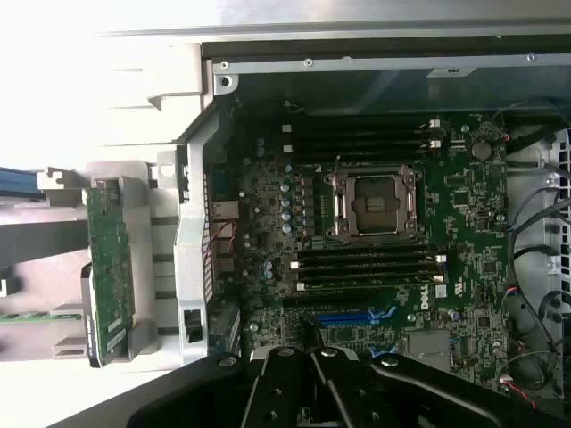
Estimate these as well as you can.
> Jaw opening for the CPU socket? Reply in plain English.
From the image, the width of the CPU socket is estimated at 8.3 centimeters.
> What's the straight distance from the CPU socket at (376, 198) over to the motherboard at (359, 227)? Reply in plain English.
From the CPU socket at (376, 198) to the motherboard at (359, 227) it is 3.4 centimeters.
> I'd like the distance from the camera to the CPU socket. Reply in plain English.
The distance between the lens and the CPU socket is 36.0 centimeters.
